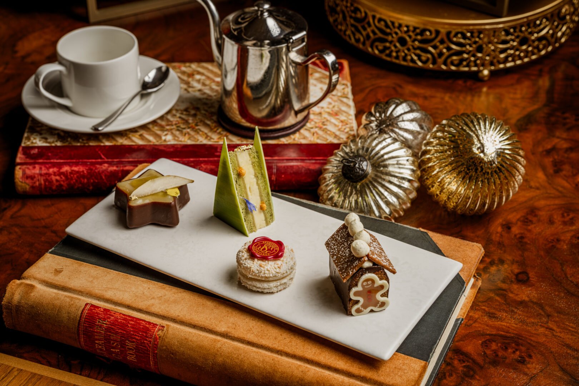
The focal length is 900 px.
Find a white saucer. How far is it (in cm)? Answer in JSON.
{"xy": [84, 123], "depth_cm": 80.1}
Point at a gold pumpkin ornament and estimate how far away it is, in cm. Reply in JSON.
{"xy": [471, 164], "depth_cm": 73.4}
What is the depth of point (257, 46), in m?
0.758
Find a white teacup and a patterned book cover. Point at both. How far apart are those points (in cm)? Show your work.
White teacup: pixel (95, 69), depth ~ 77.9 cm
Patterned book cover: pixel (183, 141), depth ~ 81.3 cm
Offset in the image plane ~ 9.4 cm
Depth offset = 81.3 - 77.9 = 3.4 cm
Total distance = sqrt(offset in the image plane**2 + depth offset**2) = sqrt(9.4**2 + 3.4**2) = 10.0 cm
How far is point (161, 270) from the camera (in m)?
0.653
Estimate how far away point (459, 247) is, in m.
0.689
